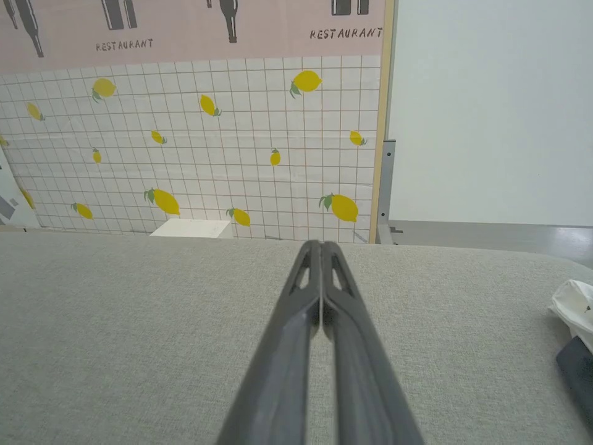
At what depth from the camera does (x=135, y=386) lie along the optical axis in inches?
9.62

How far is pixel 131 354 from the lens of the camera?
0.27 metres

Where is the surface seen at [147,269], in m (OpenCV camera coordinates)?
(-0.190, 0.060, 0.397)

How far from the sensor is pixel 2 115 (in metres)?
1.01

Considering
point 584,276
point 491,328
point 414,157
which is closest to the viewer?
point 491,328

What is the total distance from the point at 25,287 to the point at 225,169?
0.64 metres

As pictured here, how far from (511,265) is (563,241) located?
0.94 meters

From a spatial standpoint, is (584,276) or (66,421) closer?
(66,421)

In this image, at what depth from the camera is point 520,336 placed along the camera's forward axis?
0.891 ft

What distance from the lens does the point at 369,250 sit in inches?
16.78

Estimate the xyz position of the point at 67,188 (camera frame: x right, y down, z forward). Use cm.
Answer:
(-81.6, -12.3, 110.5)

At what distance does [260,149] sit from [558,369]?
2.674ft

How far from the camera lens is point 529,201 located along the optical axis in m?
0.99

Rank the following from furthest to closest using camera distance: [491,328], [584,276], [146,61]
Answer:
1. [146,61]
2. [584,276]
3. [491,328]

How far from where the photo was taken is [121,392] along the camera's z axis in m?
0.24

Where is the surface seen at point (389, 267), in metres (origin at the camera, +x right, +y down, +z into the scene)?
(0.117, 0.057, 0.380)

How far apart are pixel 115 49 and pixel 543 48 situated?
119.4 cm

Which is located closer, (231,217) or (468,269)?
(468,269)

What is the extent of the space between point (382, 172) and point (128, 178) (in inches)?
33.44

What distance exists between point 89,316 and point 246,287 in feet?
0.53

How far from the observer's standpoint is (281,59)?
789 mm

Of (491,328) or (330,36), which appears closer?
(491,328)

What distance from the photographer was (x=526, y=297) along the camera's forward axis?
0.32m
